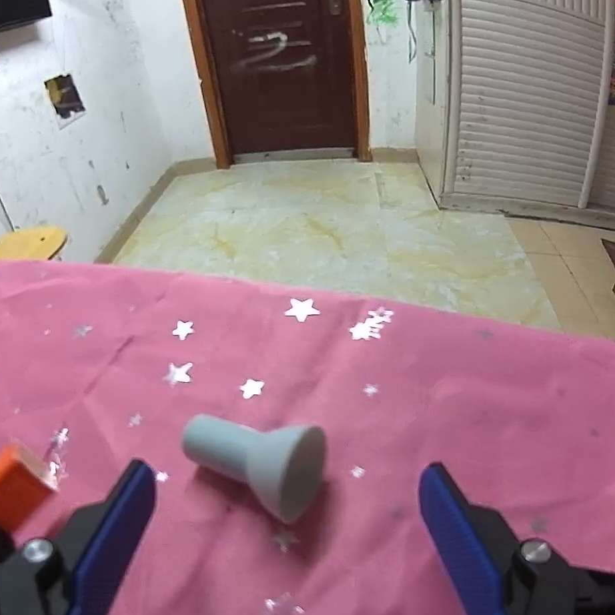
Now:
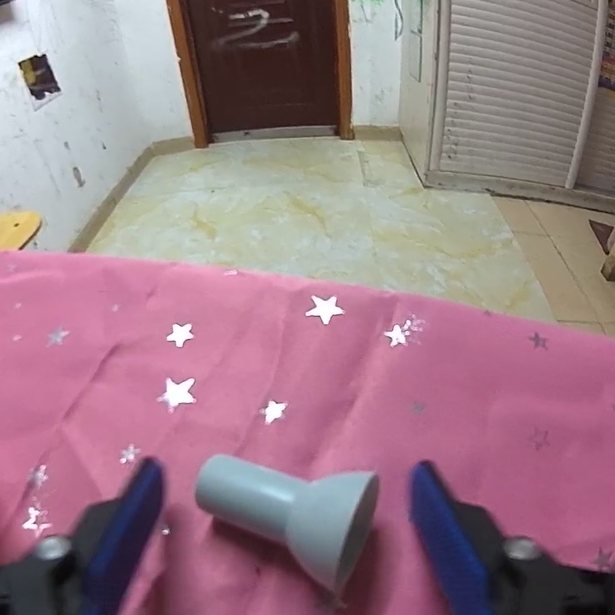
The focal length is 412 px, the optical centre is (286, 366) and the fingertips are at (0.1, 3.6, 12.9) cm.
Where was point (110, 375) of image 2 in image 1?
[124, 361]
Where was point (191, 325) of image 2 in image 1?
[192, 322]
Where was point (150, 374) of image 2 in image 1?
[156, 360]
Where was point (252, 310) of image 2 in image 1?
[242, 311]
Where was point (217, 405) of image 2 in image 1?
[208, 383]
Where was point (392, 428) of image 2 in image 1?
[348, 404]
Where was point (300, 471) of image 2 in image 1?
[263, 429]
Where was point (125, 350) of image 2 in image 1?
[137, 341]
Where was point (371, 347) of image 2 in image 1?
[337, 339]
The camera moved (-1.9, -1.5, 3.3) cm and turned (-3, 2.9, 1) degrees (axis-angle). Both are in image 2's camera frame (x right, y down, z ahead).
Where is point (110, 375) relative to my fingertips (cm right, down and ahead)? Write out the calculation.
In image 1: (124, 361)
Lens distortion: small
Corrected for the turn = (124, 361) rotated by (3, -2.9, -1) degrees = (99, 342)
Shift in y = 342 − 375 = -33 px
Pixels from centre = 342 − 366 = -24 px
Depth = (focal length × move down − pixels from centre × move ahead) ÷ shift = (412 × (-1.5) − (-24) × 3.3) ÷ (-33) = (-618 − (-79.2)) ÷ (-33) = -538.8 ÷ (-33) = 16.3 cm
Right of the camera ≈ -7.5 cm
Down from the camera ≈ 0.4 cm
Offset = (right, down, depth) − fingertips = (-7.5, 0.4, 16.3) − (0.1, 3.6, 12.9) = (-7.6, -3.2, 3.4) cm
Would the fingertips close on that exact spot? no
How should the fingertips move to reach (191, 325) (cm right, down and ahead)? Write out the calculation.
In image 1: (192, 322)
Lens distortion: small
Corrected for the turn = (192, 322) rotated by (3, -2.9, -1) degrees = (168, 301)
Shift in y = 301 − 325 = -24 px
Pixels from centre = 301 − 366 = -65 px
Depth = (focal length × move down − pixels from centre × move ahead) ÷ shift = (412 × (-1.5) − (-65) × 3.3) ÷ (-24) = (-618 − (-214.5)) ÷ (-24) = -403.5 ÷ (-24) = 16.8 cm
Right of the camera = (x − centre x) × depth ÷ focal length = (191 − 286) × 16.8 ÷ 412 = -3.9 cm
Down from the camera = (y − centre y) × depth ÷ focal length = (325 − 366) × 16.8 ÷ 412 = -1.7 cm
Offset = (right, down, depth) − fingertips = (-3.9, -1.7, 16.8) − (0.1, 3.6, 12.9) = (-4.0, -5.3, 3.9) cm
Would the fingertips close on that exact spot? no
